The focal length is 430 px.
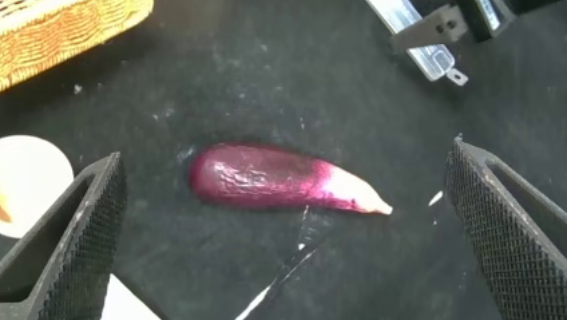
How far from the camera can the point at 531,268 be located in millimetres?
86

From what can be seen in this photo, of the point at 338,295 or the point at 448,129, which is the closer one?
the point at 338,295

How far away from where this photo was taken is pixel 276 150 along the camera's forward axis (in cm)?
31.8

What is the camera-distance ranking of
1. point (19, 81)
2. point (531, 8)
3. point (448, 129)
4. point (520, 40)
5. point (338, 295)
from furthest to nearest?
point (520, 40), point (448, 129), point (531, 8), point (338, 295), point (19, 81)

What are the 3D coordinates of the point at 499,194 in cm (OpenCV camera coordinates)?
(4.7, 0.8, 9.7)

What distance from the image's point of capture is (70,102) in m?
0.291

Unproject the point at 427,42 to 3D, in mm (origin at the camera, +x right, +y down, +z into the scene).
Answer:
(128, -105, 401)

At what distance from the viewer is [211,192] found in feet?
0.953

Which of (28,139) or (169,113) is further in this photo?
(169,113)

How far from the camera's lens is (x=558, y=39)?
22.58 inches

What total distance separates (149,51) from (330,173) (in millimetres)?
167

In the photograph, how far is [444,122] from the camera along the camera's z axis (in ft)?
1.460

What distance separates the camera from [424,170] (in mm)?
414

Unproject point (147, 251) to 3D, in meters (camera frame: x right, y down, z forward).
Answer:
(-0.092, 0.061, 0.283)

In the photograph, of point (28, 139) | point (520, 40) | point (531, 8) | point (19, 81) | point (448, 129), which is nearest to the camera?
point (28, 139)

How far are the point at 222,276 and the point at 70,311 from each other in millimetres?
225

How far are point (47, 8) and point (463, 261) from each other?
0.381 meters

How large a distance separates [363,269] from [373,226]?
0.038 meters

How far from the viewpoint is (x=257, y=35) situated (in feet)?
1.240

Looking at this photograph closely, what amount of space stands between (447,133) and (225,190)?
0.256 meters

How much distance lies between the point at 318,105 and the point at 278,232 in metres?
0.121

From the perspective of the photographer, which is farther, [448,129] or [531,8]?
[448,129]

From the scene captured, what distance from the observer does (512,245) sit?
9.3cm
